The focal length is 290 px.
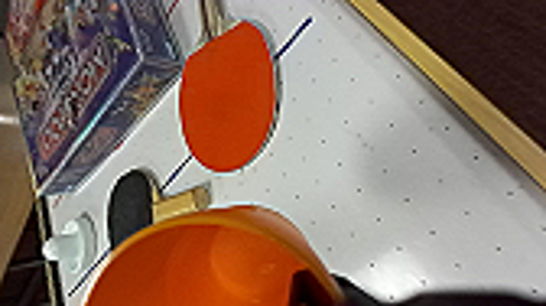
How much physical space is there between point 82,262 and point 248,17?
503 millimetres

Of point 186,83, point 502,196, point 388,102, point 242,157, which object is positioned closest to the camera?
point 502,196

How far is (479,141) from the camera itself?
0.187 metres

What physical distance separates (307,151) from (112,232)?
380 mm

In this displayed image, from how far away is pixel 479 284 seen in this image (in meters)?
0.184

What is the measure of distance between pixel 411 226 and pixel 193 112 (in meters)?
0.264

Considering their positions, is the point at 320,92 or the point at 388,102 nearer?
the point at 388,102

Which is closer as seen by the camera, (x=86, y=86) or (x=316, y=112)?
(x=316, y=112)

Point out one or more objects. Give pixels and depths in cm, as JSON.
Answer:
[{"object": "black paddle", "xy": [131, 203], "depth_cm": 43.7}, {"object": "orange paddle", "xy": [229, 99], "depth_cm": 31.9}]

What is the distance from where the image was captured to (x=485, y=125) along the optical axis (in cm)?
17.4

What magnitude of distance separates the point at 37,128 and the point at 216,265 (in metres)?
0.584

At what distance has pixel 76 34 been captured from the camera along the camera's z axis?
44.8 centimetres

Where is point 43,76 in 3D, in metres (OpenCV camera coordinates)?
(-0.421, -0.141, 0.540)

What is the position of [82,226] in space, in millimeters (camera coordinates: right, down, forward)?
(-347, 134, 536)

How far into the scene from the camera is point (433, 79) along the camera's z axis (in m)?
0.197

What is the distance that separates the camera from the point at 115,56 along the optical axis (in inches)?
14.72

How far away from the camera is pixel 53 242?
0.513 m

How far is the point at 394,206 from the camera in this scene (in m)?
0.217
